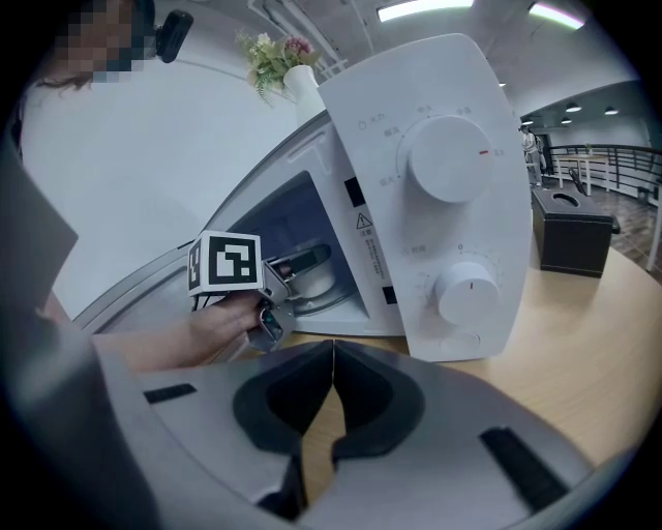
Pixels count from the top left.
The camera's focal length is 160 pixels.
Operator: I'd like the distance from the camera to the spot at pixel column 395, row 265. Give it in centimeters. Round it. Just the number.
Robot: 10
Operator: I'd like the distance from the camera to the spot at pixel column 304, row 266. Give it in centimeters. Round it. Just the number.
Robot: 22
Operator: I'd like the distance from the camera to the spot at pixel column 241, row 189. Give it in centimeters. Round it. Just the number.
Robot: 16
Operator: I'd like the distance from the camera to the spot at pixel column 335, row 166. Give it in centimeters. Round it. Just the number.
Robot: 11
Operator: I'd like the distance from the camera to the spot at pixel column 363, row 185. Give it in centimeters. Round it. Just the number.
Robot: 8
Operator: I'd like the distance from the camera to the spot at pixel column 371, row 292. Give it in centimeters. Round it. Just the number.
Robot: 16
